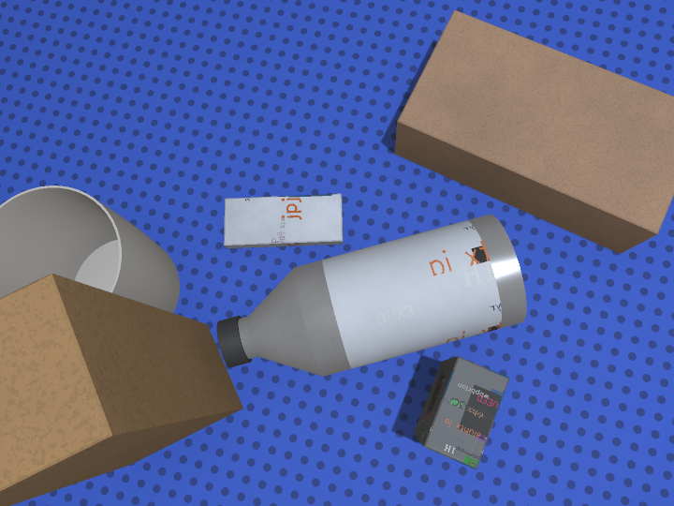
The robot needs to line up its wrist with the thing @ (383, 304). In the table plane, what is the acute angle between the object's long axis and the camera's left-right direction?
15°

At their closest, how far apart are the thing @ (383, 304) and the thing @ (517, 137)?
2.6 centimetres

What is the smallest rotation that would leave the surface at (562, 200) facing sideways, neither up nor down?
0°

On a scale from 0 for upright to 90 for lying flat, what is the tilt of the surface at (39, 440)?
90°

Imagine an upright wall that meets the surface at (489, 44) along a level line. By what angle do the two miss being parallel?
90°

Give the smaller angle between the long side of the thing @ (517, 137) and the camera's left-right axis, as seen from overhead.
27°

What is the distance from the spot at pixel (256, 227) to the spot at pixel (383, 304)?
12.1 centimetres

